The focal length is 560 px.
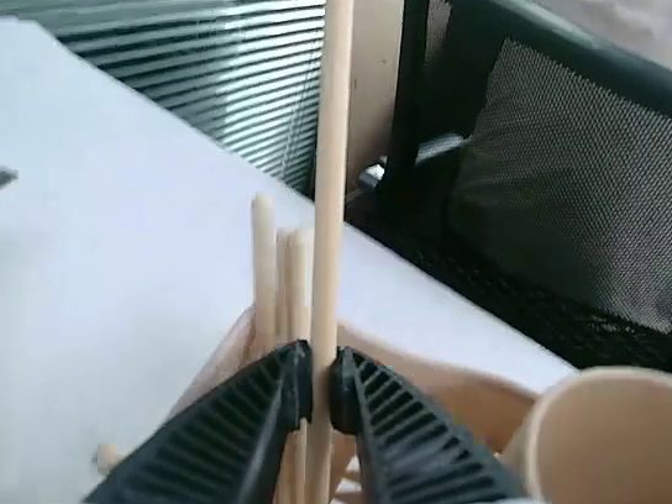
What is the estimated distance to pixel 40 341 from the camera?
0.312 meters

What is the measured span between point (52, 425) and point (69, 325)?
63mm

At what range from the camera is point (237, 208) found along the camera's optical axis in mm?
435

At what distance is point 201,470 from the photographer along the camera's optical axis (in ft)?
0.291

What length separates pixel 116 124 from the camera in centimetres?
47.9

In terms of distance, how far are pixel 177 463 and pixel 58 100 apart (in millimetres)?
478

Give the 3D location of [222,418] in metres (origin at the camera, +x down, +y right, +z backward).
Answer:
(0.030, -0.020, -0.101)

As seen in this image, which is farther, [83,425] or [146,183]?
[146,183]

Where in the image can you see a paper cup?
[630,453]

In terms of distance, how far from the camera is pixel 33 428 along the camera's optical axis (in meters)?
0.279

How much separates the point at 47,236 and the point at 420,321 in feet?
0.832

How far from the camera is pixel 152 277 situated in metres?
0.363

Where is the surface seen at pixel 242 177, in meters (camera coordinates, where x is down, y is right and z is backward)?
(-0.062, -0.077, -0.465)

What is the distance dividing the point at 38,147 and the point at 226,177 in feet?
0.472

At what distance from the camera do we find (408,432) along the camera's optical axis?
0.098 meters

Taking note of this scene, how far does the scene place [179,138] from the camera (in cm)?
48.4

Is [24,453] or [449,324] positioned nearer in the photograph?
[24,453]

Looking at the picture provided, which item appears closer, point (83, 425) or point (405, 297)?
point (83, 425)
